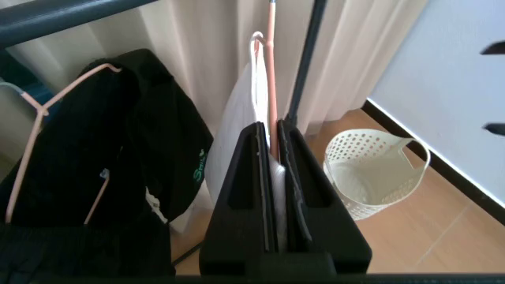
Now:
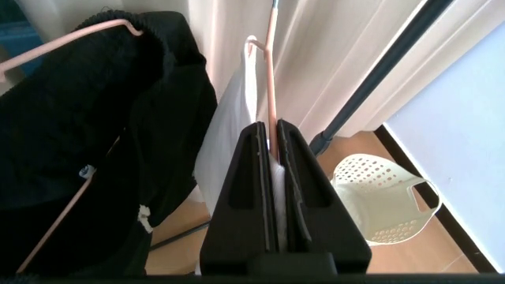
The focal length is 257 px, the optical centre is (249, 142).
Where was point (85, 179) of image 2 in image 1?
[104, 179]
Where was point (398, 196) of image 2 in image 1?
[392, 160]
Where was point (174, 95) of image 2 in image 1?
[157, 107]
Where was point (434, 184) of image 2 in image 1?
[427, 143]
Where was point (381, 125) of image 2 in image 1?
[366, 101]
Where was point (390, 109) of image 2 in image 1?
[368, 85]
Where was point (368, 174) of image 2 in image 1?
[362, 147]
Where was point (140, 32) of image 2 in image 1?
[120, 69]
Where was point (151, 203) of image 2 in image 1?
[161, 197]
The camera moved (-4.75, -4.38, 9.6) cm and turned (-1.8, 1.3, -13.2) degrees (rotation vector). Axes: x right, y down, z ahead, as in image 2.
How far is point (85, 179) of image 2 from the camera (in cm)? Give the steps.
Same point in image 1: (104, 179)
Lens distortion: small
With the camera's turn undone = (104, 179) rotated by (1.8, -1.3, 13.2) degrees = (93, 136)
Shift in y = 136 - 179 = -43 px
Pixels from centre = 136 - 142 = -6 px
Depth = (focal length * move down - pixels from centre * move ahead) / shift = (257 * (-4.38) - (-6) * 9.6) / (-43) = (-1125.66 - (-57.6)) / (-43) = -1068.06 / (-43) = 24.8 cm
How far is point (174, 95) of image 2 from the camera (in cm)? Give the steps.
Same point in image 1: (157, 107)
Lens distortion: small
With the camera's turn undone = (157, 107) rotated by (1.8, -1.3, 13.2) degrees = (161, 77)
Shift in y = 77 - 95 = -18 px
Pixels from centre = 77 - 142 = -65 px
Depth = (focal length * move down - pixels from centre * move ahead) / shift = (257 * (-4.38) - (-65) * 9.6) / (-18) = (-1125.66 - (-624)) / (-18) = -501.66 / (-18) = 27.9 cm
